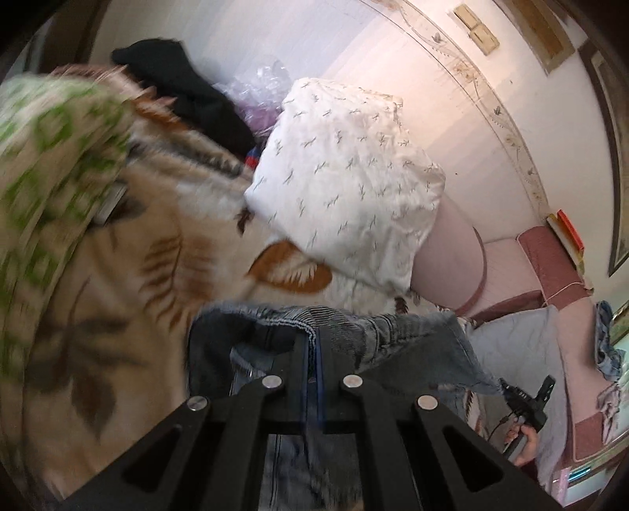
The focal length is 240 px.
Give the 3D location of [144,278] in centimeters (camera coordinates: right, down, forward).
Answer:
(-18.9, 0.9, 22.7)

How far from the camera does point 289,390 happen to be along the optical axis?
75 mm

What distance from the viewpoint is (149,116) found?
0.866ft

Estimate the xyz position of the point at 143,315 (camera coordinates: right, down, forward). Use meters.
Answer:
(-0.175, 0.048, 0.206)

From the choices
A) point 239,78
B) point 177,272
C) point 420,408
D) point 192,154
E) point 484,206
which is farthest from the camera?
point 484,206

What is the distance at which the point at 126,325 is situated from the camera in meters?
0.190

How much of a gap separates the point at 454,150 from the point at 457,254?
13.38 inches

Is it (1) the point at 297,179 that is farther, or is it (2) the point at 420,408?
(1) the point at 297,179

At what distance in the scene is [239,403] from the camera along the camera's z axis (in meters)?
0.064

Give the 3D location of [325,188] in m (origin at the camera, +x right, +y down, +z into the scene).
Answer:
(0.023, -0.128, 0.364)

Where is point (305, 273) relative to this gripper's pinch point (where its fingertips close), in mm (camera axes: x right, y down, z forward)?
(-8, -29, 269)

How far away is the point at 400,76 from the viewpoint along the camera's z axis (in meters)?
0.462

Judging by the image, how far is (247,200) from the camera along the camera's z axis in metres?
0.378

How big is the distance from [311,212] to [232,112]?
0.753 ft

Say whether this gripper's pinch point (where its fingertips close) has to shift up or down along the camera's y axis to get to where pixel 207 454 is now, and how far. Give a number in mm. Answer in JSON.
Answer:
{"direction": "down", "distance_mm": 19}

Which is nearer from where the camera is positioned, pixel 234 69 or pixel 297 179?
pixel 297 179

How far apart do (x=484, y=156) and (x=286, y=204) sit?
70.8 centimetres

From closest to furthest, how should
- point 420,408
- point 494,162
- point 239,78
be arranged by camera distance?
point 420,408, point 239,78, point 494,162

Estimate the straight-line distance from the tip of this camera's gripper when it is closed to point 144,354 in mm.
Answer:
183

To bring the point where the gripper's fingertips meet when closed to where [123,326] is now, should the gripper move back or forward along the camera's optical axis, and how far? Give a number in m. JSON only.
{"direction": "forward", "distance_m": 0.057}

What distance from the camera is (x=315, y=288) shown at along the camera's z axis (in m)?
0.394

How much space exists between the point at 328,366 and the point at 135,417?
0.671 feet

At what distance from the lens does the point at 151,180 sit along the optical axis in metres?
0.282

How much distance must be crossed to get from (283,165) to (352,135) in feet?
0.433

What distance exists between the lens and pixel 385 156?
1.307 ft

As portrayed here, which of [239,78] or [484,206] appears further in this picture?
[484,206]
